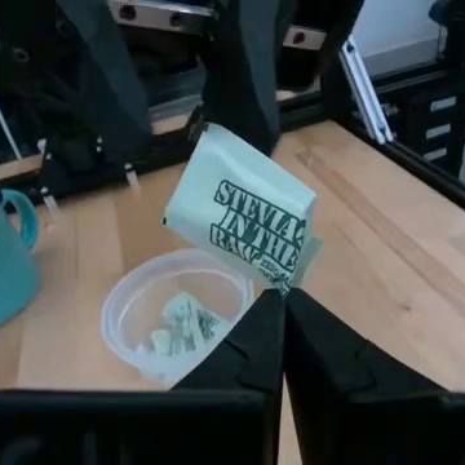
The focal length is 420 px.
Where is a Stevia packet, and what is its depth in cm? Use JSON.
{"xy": [244, 220], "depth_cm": 11.4}
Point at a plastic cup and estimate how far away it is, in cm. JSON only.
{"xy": [167, 314], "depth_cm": 32.7}
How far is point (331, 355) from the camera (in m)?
0.071
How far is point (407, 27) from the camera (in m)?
3.150
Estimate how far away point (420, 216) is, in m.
0.408
